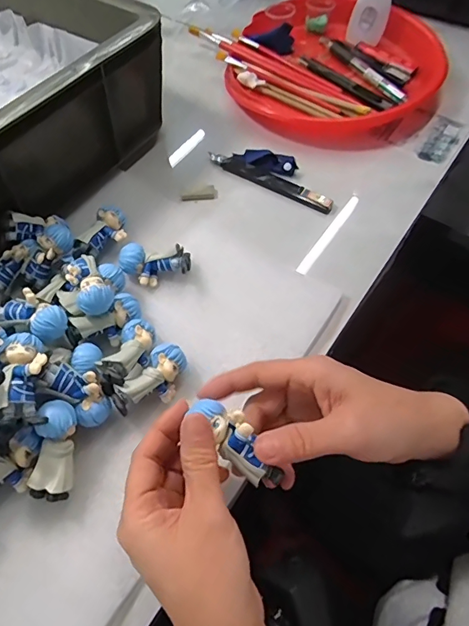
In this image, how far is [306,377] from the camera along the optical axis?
0.271m

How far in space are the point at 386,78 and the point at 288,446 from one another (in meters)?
0.457

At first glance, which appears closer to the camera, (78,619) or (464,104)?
(78,619)

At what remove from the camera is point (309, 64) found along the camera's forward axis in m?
0.529

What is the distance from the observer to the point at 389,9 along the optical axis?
53.5 cm

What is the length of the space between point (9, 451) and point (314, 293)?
0.267 meters

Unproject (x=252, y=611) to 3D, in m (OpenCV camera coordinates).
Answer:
(0.007, 0.142, 0.218)

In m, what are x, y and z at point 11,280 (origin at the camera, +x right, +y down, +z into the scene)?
(-0.195, -0.028, 0.358)

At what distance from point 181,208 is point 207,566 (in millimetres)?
312

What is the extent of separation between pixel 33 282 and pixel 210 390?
190mm

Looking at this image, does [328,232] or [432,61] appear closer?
[328,232]

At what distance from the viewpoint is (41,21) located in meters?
0.453

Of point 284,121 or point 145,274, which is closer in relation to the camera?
point 145,274

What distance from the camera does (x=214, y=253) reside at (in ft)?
1.310

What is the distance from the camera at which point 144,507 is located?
9.19 inches

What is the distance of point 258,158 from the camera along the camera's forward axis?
0.449 meters

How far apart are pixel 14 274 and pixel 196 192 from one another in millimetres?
194

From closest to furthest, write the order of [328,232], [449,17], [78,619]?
[78,619] < [328,232] < [449,17]

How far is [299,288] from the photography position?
387 millimetres

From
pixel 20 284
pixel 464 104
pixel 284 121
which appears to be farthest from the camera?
pixel 464 104

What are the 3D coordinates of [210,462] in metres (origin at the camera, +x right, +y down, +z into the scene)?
(-0.014, 0.080, 0.237)

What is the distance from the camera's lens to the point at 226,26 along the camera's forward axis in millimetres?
601

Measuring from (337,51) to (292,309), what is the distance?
1.208 feet
